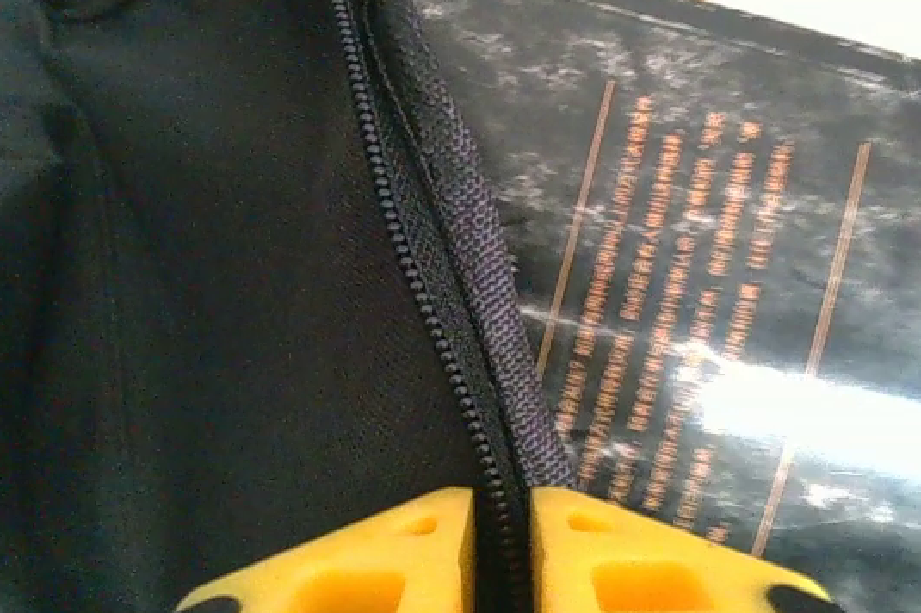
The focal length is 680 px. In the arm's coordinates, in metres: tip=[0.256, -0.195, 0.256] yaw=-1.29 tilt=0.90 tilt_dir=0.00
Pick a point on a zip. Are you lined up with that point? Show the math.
Zip: pixel (496, 484)
Where the gripper would land if it went straight down: (504, 517)
Error right in the picture ~ -0.002 m
Error up in the picture ~ 0.004 m
Picture right, in the arm's axes = (cos(yaw), sin(yaw)) = (cos(-1.29), sin(-1.29)) = (0.277, -0.961)
Picture up, in the arm's axes = (-sin(yaw), cos(yaw)) = (0.961, 0.277)
Move = error right * picture right + error up * picture up = -0.002 * (0.277, -0.961) + 0.004 * (0.961, 0.277) = (0.003, 0.003) m
Goal = tip + move = (0.256, -0.195) + (0.003, 0.003) = (0.259, -0.192) m
Length of the move = sqrt(0.003**2 + 0.003**2) = 0.004 m
Lined up (within 0.02 m)? 0.004 < 0.02, so yes
